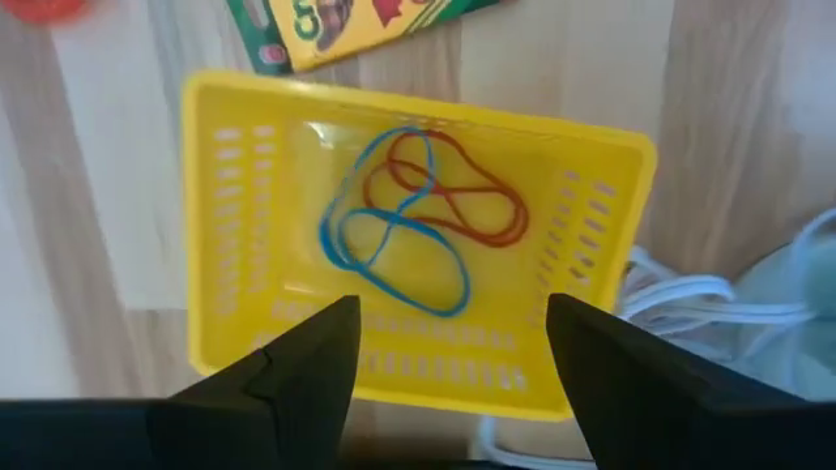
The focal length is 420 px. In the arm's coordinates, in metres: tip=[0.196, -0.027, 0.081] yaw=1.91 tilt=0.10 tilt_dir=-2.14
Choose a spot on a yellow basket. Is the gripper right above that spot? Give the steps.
Yellow basket: at (237, 261)
Spot straight below the gripper: (455, 226)
Gap right in the picture ≈ -0.089 m
Gap up in the picture ≈ -0.007 m
Picture right, in the arm's axes = (cos(yaw), sin(yaw)) = (cos(1.91), sin(1.91)) = (-0.333, 0.943)
Picture up, in the arm's axes = (-sin(yaw), cos(yaw)) = (-0.943, -0.333)
Move = gap right · picture right + gap up · picture up = -0.089 · (-0.333, 0.943) + (-0.007) · (-0.943, -0.333) = (0.036, -0.082) m
New position = tip + move = (0.196, -0.027) + (0.036, -0.082) = (0.232, -0.109) m
Length of the move = √(0.036² + (-0.082)²) = 0.090 m
Lined up (within 0.02 m)? 0.090 ≥ 0.02, so no
